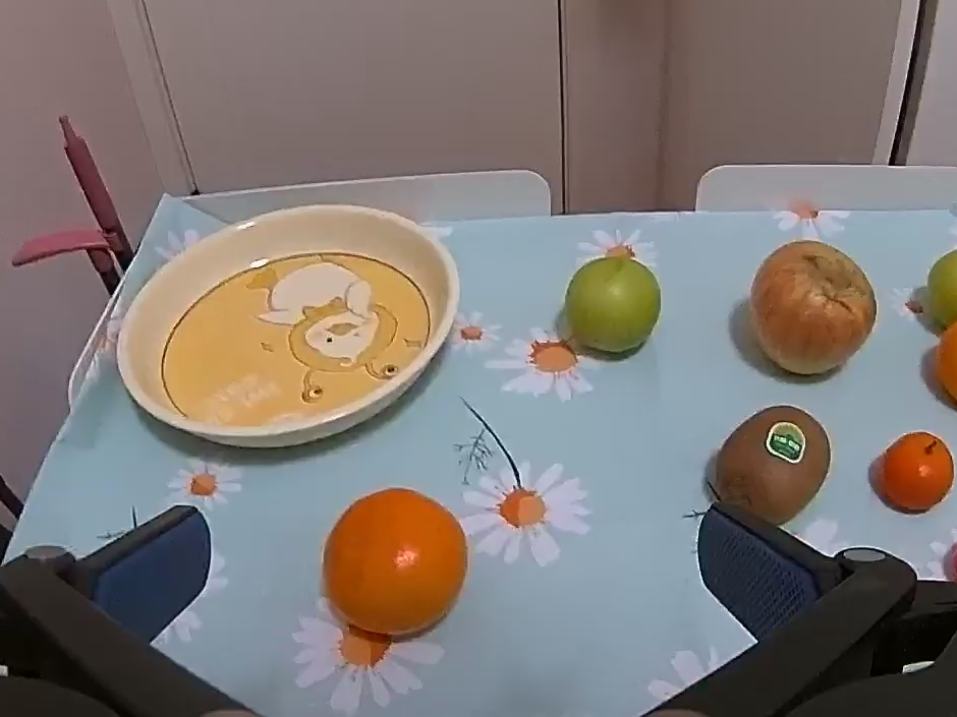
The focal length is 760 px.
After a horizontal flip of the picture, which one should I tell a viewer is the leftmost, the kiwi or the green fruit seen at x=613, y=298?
The kiwi.
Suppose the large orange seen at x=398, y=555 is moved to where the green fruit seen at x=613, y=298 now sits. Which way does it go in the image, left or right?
Right.
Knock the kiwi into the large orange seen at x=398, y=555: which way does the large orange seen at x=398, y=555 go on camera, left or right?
Left.
